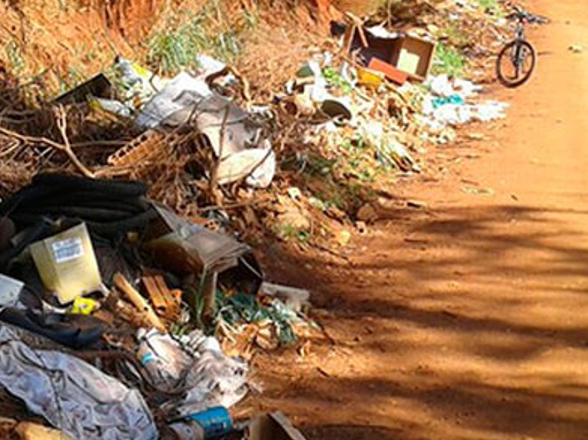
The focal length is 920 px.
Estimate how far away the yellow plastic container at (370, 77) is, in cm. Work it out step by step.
Endpoints: (356, 71), (384, 80)
Physical size ≈ 34.4 cm
Apparent size = √((384 − 356)² + (80 − 71)²) = 29 px
Depth = focal length × physical size ÷ apparent size = 920 × 34.4 ÷ 29 = 1091.3 cm
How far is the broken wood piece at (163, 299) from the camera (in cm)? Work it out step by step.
Endpoints: (150, 273), (175, 319)
Physical size ≈ 28.3 cm
Apparent size = √((175 − 150)² + (319 − 273)²) = 52 px
Depth = focal length × physical size ÷ apparent size = 920 × 28.3 ÷ 52 = 500.7 cm
